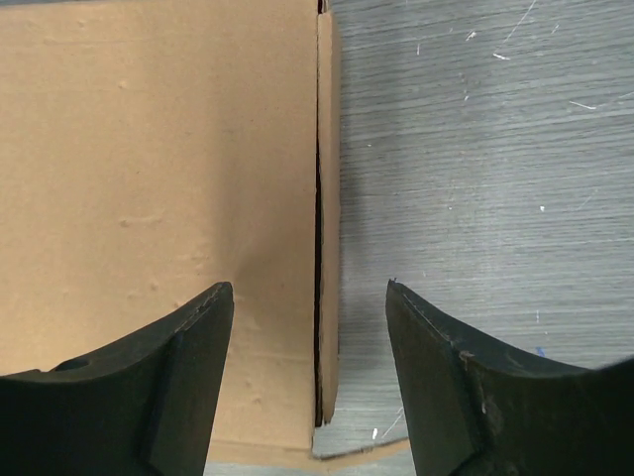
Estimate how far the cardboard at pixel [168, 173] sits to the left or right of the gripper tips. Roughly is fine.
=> left: 6 centimeters
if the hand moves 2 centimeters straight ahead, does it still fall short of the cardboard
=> yes
